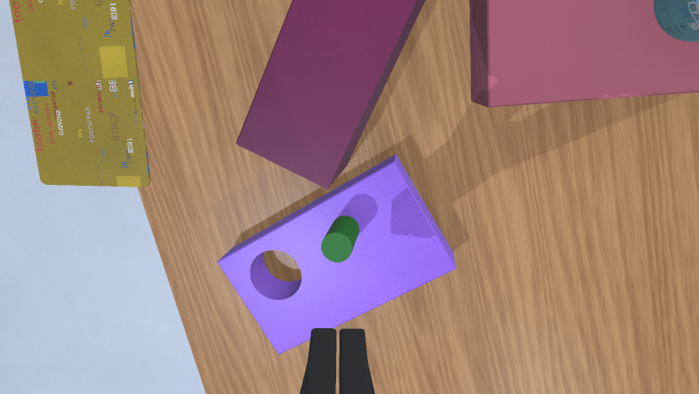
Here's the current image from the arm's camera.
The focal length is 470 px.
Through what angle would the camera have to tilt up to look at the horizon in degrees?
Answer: 74
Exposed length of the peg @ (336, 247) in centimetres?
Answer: 2.1
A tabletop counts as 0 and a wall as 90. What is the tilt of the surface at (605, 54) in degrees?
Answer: 0
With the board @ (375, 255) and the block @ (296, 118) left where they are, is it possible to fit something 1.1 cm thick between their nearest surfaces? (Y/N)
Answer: N
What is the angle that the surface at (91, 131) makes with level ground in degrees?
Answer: 0
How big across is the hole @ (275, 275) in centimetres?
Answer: 2.2
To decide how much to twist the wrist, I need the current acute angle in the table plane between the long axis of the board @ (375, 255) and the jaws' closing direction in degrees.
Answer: 32
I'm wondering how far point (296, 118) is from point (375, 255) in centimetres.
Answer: 6.4
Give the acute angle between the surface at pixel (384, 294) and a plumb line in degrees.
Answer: 90
